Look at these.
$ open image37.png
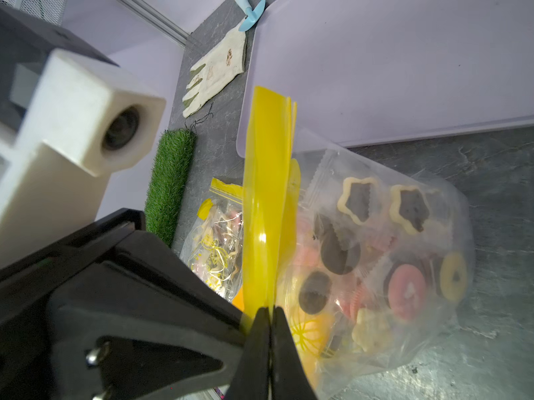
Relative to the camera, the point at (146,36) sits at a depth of 69.2 cm.
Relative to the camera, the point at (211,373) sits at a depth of 9.1 cm.
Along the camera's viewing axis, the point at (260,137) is 9.4 cm out.
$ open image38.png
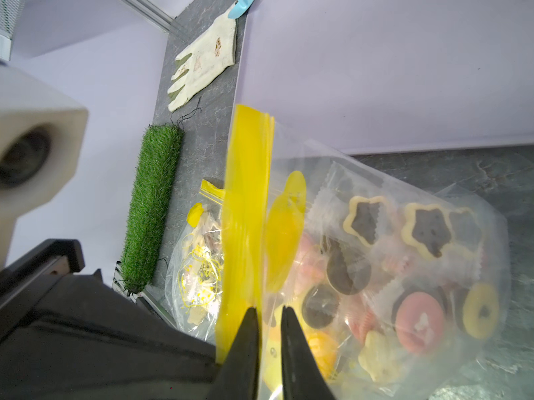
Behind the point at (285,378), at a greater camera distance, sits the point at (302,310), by 12.0 cm.
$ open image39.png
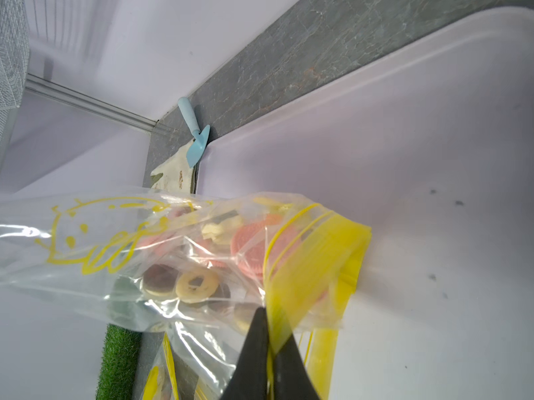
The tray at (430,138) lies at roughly 15.2 cm from the camera.
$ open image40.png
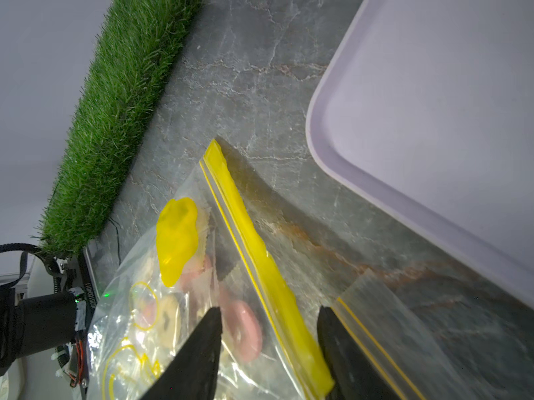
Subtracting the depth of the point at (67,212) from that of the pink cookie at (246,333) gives -14.9 cm.
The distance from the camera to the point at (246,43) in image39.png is 36.4 cm.
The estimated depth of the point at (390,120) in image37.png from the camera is 23.0 cm.
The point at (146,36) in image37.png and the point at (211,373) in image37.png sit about 88.7 cm from each other.
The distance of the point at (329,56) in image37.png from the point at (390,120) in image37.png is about 13.2 cm.
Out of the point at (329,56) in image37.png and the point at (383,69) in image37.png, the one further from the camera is the point at (329,56) in image37.png.
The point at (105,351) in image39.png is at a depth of 49.1 cm.
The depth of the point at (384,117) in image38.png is 22.0 cm.
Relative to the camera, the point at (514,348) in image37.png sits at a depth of 15.4 cm.
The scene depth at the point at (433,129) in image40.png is 10.3 cm.
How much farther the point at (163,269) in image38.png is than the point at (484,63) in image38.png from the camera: 31.7 cm.
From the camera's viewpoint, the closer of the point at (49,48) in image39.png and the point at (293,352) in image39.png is the point at (293,352) in image39.png.
